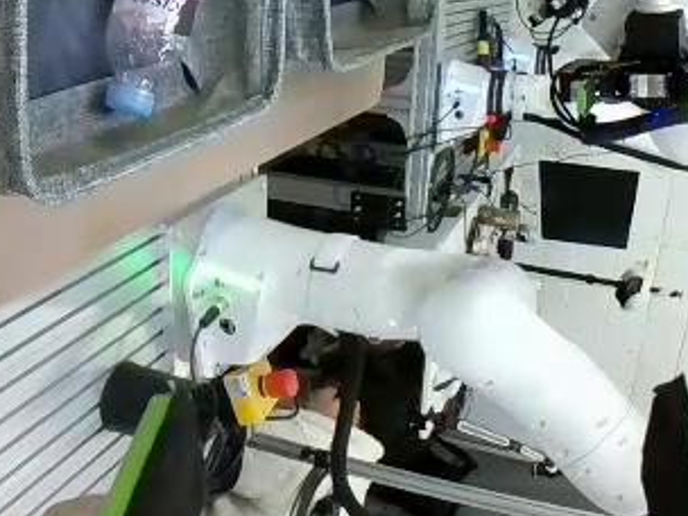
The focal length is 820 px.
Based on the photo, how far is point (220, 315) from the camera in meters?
0.969

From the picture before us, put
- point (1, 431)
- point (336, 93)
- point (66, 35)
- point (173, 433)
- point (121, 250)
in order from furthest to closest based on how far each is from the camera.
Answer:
point (336, 93) → point (121, 250) → point (1, 431) → point (66, 35) → point (173, 433)

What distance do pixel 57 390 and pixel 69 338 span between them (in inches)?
2.09

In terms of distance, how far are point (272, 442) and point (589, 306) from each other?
285.1 centimetres

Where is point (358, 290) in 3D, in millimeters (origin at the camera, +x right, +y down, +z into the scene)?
(16, 37, 917)

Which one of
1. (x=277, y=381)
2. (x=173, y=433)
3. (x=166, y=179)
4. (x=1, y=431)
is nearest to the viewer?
(x=173, y=433)

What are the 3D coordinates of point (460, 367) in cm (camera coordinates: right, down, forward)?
(11.8, 11.2, 82.5)

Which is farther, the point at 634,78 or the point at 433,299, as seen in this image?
the point at 433,299

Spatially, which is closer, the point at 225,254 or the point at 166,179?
the point at 166,179

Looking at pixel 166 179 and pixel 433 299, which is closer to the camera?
pixel 166 179

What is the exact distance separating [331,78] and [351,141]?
4.864ft

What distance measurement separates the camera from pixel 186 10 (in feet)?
1.639

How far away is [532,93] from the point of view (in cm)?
201.4

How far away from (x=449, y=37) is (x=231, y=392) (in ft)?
4.132

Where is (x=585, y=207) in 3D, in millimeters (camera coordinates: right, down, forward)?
(926, -189, 3061)

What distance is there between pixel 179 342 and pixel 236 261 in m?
0.120

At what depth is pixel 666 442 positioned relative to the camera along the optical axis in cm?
12.7

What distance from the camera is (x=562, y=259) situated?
11.906ft

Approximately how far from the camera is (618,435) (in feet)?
2.720

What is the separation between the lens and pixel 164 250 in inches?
36.18

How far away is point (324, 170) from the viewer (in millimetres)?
2260

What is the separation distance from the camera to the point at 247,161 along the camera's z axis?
2.491 feet

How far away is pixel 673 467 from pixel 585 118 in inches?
26.43
